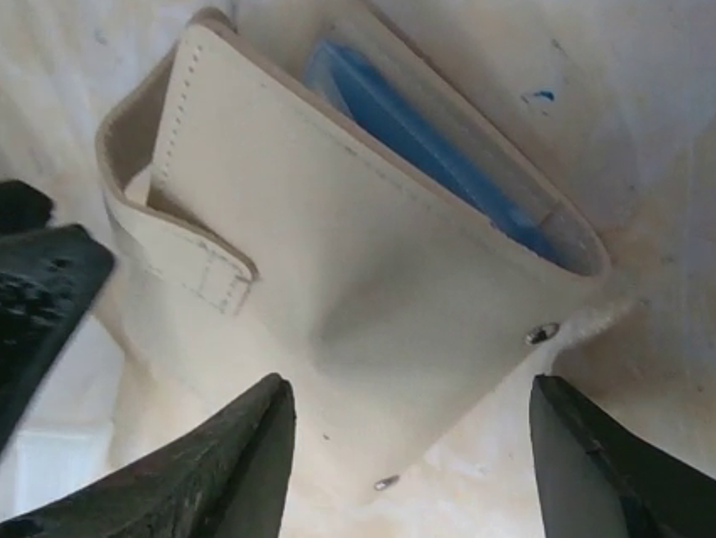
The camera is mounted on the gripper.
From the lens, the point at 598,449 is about 3.8 in away.
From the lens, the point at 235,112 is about 5.0 in away.
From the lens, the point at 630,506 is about 3.1 in away.
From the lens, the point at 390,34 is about 5.5 in away.
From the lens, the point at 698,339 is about 4.8 in away.
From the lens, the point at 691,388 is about 4.9 in away.
